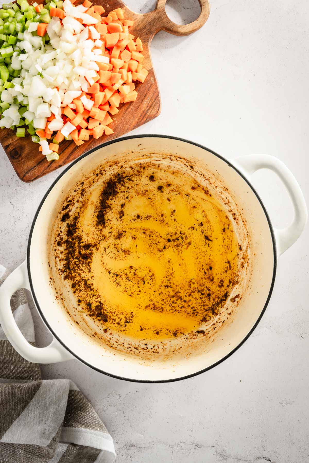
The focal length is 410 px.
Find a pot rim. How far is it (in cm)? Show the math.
Location: (217, 156)
Opposite edges: (95, 147), (210, 369)
Size in pixels = sqrt((210 - 95)^2 + (369 - 147)^2) = 250 px
Real size ≈ 24.5 cm
Depth = focal length * real size / size in pixels = 410 * 24.5 / 250 = 40.2 cm
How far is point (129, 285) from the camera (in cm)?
51.8
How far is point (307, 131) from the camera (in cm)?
52.3
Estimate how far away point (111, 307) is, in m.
0.513
